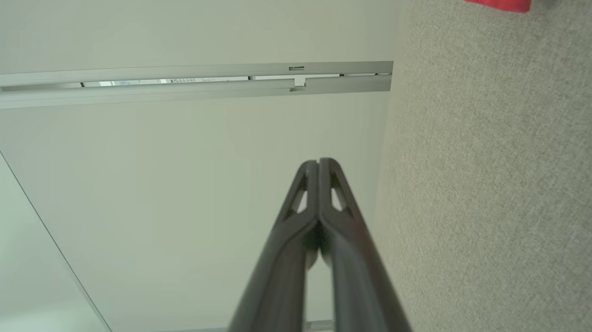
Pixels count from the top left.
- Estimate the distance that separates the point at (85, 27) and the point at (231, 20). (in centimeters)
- 28.2 cm.
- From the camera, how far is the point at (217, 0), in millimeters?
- 624 mm.
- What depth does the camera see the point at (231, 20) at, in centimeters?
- 64.6 cm.
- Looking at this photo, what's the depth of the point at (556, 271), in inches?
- 6.5 in.
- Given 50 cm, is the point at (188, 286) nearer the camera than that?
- Nope.
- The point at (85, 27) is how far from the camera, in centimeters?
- 63.4 cm.
